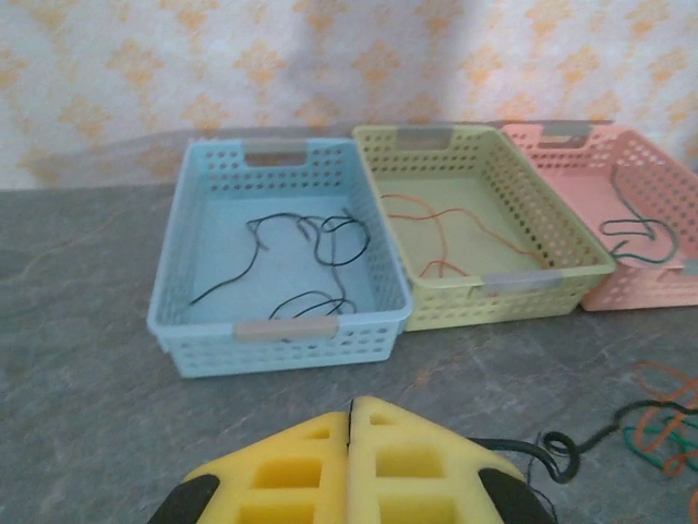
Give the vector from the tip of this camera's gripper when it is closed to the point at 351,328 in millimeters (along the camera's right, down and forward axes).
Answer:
(5, 17, 246)

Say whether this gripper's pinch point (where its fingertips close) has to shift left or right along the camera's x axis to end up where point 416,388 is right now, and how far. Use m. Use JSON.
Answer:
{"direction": "right", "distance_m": 0.065}

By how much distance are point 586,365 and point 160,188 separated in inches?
21.89

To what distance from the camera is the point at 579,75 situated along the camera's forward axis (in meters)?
0.593

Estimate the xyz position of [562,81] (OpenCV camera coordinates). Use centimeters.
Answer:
(30.5, -25.4, 59.4)

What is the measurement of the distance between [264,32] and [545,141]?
0.421 m

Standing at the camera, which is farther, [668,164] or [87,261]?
[668,164]

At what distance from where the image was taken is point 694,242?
53.4cm

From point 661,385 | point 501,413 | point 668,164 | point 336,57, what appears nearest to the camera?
point 501,413

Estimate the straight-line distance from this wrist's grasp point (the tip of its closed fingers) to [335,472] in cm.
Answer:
2.9

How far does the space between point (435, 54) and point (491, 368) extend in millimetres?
388

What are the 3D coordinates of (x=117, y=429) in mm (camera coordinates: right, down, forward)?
(-185, 136, 347)

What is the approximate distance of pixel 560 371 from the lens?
1.355ft

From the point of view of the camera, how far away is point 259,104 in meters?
0.545

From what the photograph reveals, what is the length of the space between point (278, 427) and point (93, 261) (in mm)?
294

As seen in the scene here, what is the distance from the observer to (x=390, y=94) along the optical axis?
0.566 metres

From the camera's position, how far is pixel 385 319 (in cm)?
34.0

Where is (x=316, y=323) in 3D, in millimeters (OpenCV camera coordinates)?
(-21, 47, 331)

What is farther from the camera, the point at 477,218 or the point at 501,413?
the point at 477,218

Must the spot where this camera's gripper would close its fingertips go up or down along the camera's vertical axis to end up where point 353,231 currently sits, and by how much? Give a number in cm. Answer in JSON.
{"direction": "up", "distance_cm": 7.3}

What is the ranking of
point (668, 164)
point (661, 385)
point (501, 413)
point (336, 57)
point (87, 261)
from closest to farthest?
point (501, 413), point (661, 385), point (87, 261), point (336, 57), point (668, 164)

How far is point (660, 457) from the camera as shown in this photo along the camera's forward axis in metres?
0.357

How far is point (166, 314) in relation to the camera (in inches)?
14.01

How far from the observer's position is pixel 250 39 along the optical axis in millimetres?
492

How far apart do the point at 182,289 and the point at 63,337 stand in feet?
0.393

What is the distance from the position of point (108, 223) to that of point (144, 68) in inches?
7.47
